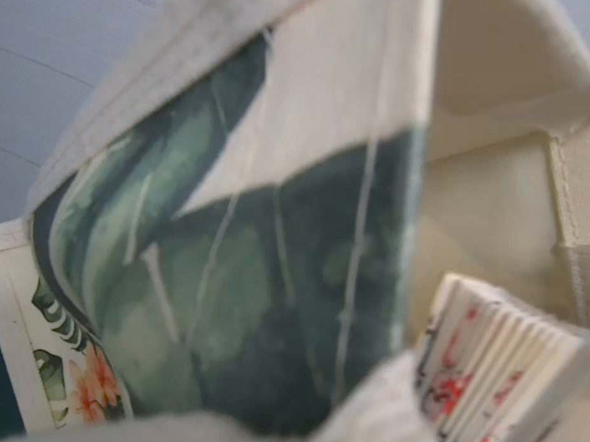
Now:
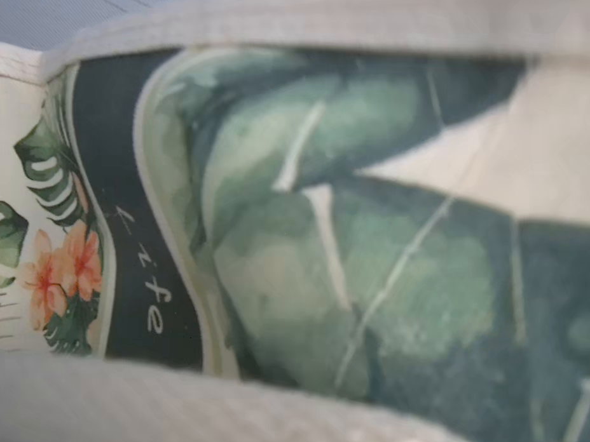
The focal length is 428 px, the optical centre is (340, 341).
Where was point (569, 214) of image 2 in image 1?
moved
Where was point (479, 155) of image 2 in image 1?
moved
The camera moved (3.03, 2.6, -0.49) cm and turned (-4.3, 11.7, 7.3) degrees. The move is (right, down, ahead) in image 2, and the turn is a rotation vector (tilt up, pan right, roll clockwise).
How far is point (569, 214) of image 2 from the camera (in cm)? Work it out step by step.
Match in image 1: it moved, so can't triangulate
Depth by eye ≈ 5.1 cm
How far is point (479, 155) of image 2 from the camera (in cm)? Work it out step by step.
Match in image 1: it moved, so can't triangulate
Depth by eye ≈ 5.5 cm
